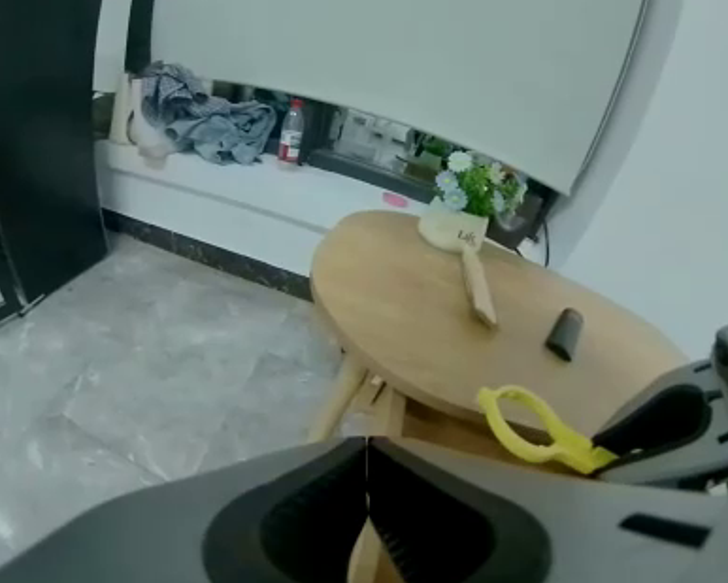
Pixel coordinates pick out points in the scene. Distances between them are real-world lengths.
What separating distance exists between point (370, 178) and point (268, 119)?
440 mm

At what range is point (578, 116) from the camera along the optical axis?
0.640 metres

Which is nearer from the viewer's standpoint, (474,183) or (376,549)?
(376,549)

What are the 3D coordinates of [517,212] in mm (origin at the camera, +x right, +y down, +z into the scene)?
(500, -259, 848)

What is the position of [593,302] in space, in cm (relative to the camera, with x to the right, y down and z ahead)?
(52.9, 2.6, 55.6)

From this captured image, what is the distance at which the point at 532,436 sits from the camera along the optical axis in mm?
227

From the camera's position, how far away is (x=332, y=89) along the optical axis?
792 millimetres

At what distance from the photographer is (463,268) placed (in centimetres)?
45.9

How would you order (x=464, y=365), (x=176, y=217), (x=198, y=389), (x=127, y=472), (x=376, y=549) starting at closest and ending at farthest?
(x=376, y=549)
(x=464, y=365)
(x=127, y=472)
(x=198, y=389)
(x=176, y=217)

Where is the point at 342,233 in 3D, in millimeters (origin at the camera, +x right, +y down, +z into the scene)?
(-34, -92, 441)

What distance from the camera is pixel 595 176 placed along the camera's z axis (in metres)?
0.676

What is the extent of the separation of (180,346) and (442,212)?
2.388ft

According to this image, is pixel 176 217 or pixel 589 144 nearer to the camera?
pixel 589 144

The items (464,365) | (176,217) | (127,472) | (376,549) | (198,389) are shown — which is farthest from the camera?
(176,217)

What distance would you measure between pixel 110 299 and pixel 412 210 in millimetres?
1012

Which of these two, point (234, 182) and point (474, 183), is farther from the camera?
point (234, 182)

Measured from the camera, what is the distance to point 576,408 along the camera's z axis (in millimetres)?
261

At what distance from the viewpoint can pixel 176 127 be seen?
709 mm

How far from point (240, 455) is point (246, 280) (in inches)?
24.66

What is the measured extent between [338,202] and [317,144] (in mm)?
397

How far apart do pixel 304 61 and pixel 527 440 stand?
1.086 meters

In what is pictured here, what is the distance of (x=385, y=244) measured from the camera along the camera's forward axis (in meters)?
0.454

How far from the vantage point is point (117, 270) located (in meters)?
0.820
